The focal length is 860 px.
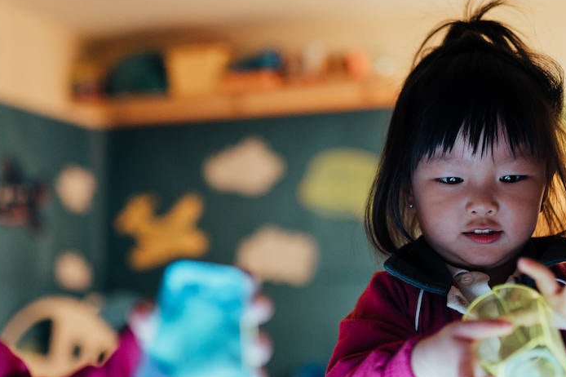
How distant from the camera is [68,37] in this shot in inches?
147

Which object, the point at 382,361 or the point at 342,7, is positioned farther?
the point at 342,7

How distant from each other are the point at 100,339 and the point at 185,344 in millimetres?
2811

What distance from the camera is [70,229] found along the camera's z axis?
139 inches

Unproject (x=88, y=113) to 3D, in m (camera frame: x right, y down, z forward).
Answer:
(-0.82, -0.31, 3.65)

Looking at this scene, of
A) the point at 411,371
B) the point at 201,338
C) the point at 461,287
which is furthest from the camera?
the point at 461,287

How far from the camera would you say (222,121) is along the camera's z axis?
11.6 feet

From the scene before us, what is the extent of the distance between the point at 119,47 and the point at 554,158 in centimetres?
325

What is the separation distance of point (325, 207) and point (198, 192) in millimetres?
550

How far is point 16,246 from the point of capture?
10.5 ft

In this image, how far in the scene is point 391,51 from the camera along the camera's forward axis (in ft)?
11.1

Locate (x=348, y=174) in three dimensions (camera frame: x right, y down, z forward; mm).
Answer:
(254, -55, 3362)

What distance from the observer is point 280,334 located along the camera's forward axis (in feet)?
11.1

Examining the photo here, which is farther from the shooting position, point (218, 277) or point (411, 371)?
point (411, 371)

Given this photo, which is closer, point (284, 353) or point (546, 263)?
point (546, 263)

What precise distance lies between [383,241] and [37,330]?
257cm

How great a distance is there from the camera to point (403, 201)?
815mm

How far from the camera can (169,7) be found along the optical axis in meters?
3.37

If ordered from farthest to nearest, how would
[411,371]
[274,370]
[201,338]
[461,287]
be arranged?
[274,370] → [461,287] → [411,371] → [201,338]

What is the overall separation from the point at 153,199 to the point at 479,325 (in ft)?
10.5

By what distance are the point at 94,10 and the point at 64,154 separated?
588mm

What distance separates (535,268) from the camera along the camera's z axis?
0.61m

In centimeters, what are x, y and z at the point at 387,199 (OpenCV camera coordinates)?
(10, 1, 82)
